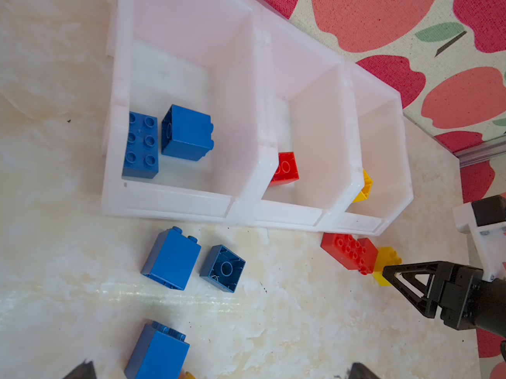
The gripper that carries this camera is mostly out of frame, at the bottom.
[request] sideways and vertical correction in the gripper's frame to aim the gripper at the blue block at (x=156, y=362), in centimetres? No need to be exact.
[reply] 5 cm left; 8 cm down
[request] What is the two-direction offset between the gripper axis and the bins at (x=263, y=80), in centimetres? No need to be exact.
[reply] 4 cm right; 9 cm up
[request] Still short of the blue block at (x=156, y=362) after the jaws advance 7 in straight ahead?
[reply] No
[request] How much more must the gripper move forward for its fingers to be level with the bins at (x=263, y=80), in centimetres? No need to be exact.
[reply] 19 cm
